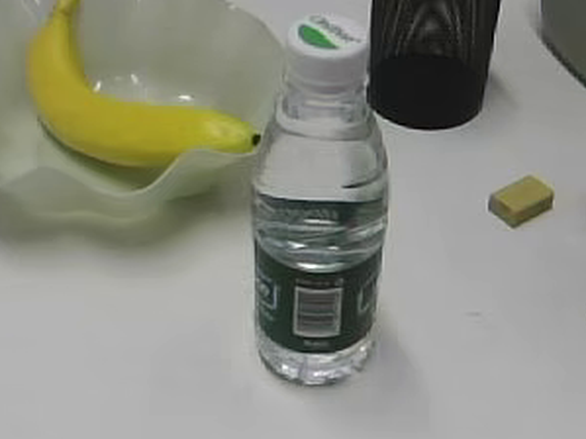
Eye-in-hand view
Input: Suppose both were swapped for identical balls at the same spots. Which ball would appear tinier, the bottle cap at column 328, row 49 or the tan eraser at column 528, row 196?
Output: the tan eraser
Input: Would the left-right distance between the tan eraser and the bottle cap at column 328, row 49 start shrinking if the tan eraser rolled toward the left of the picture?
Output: yes
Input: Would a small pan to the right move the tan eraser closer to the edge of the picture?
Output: no
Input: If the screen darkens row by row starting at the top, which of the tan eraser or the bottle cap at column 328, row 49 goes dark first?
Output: the bottle cap
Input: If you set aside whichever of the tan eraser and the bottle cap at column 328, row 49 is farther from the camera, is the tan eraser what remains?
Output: no
